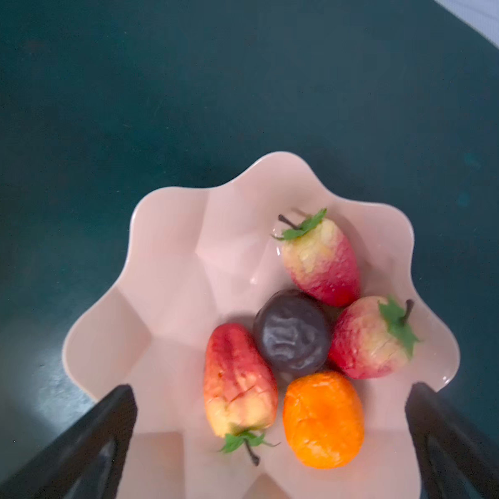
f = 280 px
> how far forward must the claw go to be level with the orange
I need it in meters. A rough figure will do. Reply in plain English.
The axial distance from the jaws to the orange is 0.07 meters.
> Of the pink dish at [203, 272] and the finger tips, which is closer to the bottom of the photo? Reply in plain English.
The finger tips are closer to the bottom edge than the pink dish at [203, 272].
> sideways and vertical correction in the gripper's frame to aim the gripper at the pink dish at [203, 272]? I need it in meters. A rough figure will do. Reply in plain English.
The sideways and vertical offset from the gripper's axis to the pink dish at [203, 272] is 0.05 meters left and 0.04 meters down.
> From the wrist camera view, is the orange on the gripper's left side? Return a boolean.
False
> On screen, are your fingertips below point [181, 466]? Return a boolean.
False.
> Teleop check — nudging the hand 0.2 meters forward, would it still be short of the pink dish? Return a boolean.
False
